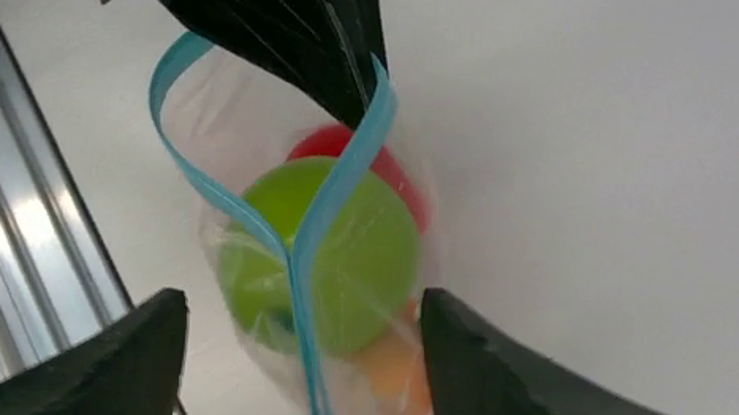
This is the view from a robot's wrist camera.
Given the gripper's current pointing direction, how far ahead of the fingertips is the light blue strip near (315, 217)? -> 0.042 m
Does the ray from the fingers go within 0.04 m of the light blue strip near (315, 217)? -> yes
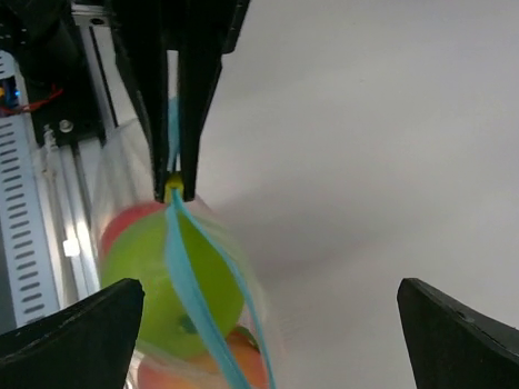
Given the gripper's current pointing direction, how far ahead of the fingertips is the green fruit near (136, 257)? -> 0.048 m
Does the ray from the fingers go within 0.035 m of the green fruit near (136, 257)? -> no
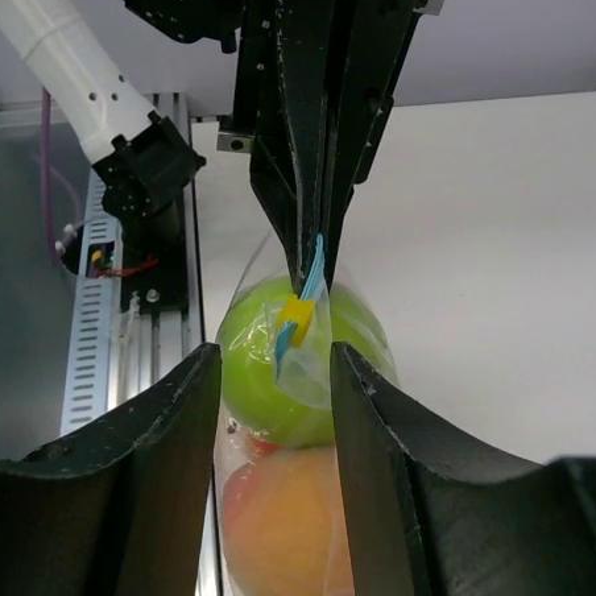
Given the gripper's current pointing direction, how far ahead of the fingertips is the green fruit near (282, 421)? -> 0.008 m
